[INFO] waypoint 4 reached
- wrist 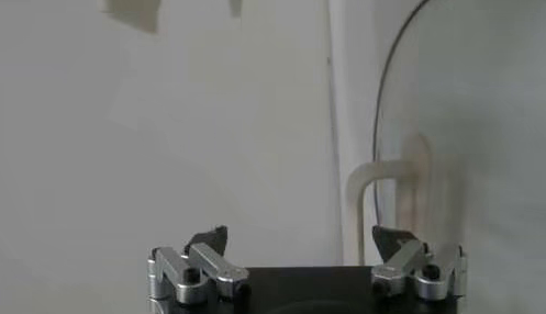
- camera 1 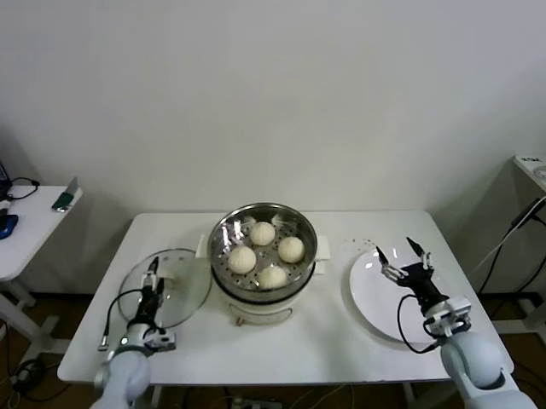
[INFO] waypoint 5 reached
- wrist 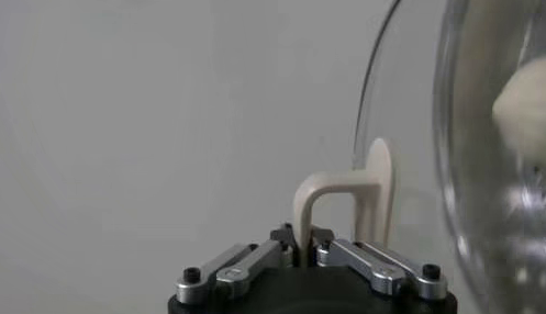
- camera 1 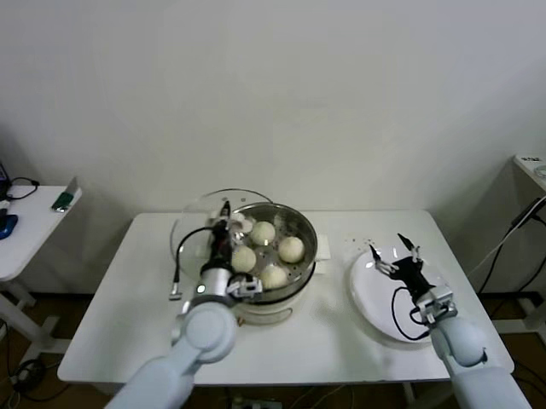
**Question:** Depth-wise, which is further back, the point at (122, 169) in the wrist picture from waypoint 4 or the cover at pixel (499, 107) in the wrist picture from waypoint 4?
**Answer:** Probably the point at (122, 169) in the wrist picture from waypoint 4.

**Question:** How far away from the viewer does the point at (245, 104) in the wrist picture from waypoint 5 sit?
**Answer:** Its depth is about 21.0 in.

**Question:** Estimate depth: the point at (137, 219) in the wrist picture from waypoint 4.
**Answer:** Roughly 21.8 in.

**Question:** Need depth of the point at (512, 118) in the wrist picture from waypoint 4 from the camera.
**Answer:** That's 6.7 in.

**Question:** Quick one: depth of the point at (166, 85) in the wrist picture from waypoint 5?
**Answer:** 21.4 in.

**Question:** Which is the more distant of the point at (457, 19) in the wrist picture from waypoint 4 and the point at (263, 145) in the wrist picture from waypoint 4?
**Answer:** My answer is the point at (263, 145) in the wrist picture from waypoint 4.

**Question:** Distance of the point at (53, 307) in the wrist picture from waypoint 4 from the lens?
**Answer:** Close to 22.5 in.

